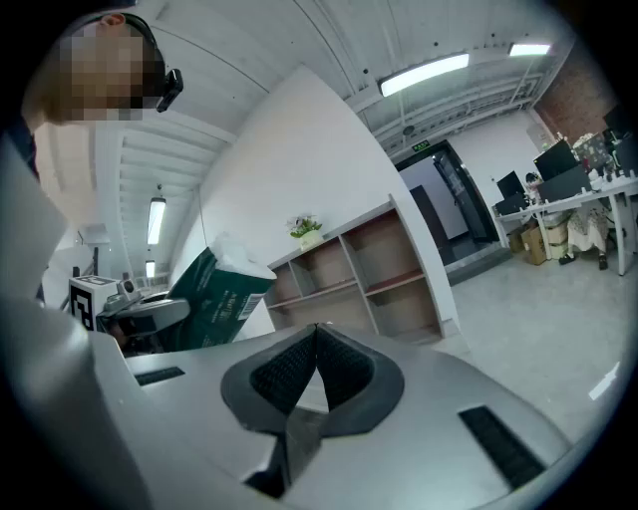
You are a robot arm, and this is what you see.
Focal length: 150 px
Q1. Work out how far the shelf at [363, 275] is from the camera's viewpoint. Give it in cm.
A1. 66.6

Q2. In this image, which is closer: point [418, 179] or point [317, 178]?
A2. point [317, 178]

Q3. Which object lies further away from the lens, point [342, 307] or point [184, 184]?
A3. point [184, 184]

